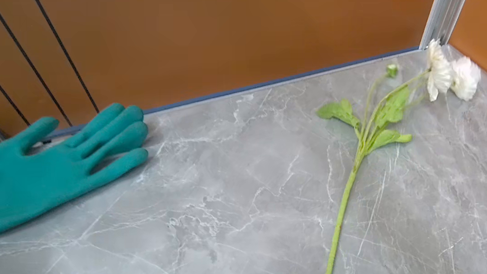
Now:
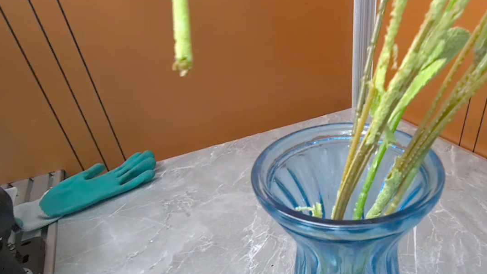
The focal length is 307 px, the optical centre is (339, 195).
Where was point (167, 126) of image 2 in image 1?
[162, 53]
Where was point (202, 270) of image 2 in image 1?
out of view
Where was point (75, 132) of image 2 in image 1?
out of view
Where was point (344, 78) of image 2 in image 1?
out of view
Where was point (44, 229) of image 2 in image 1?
out of view
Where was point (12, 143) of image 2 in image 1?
out of view
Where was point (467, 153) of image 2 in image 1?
out of view
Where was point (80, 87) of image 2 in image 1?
out of view
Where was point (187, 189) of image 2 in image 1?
[205, 193]
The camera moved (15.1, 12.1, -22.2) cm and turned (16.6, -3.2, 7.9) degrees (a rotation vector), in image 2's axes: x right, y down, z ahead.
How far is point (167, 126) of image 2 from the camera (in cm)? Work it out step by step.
In image 1: (162, 53)
Lens distortion: small, but non-square pixels can throw off triangulation
Estimated depth: about 67.4 cm
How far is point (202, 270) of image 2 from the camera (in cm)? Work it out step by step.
In image 1: out of view, so can't triangulate
Estimated depth: about 39.9 cm
